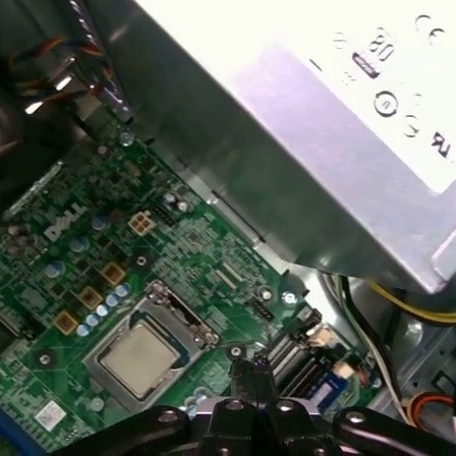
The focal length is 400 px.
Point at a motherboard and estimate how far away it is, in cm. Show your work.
Pixel: (113, 297)
Edge pixels: (7, 415), (210, 205)
Size in the image = sqrt((210 - 7)^2 + (415 - 205)^2) = 292 px
Actual size: about 16.1 cm
Distance = focal length * actual size / size in the image = 400 * 16.1 / 292 = 22.1 cm
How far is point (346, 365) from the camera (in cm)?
21.7
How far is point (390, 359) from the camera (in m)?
0.235
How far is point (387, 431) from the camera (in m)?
0.099
